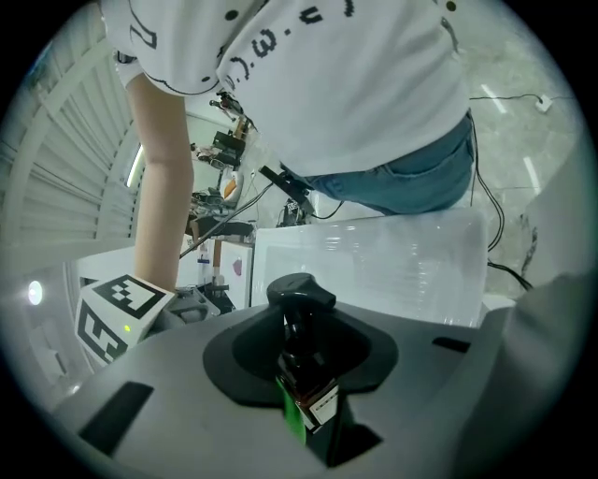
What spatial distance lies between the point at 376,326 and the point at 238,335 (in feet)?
0.225

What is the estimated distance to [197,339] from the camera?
0.048 metres

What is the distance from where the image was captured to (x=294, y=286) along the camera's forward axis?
0.092 metres

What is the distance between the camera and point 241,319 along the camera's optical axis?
68mm

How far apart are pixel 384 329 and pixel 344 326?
0.021m

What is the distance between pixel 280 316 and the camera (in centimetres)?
8.5

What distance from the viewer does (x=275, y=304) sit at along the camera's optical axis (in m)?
0.087

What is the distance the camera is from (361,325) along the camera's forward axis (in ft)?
0.198

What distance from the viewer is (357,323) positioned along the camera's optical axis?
0.063 meters

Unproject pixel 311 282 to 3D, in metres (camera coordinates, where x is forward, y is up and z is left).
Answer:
(0.097, -0.034, -0.011)

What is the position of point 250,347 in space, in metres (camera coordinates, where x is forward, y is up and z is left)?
(0.060, -0.059, 0.024)

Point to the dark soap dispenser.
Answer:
(302, 369)

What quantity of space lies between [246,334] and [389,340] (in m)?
0.066

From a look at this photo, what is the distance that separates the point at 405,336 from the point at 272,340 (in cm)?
7.3

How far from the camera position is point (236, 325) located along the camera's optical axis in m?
0.062
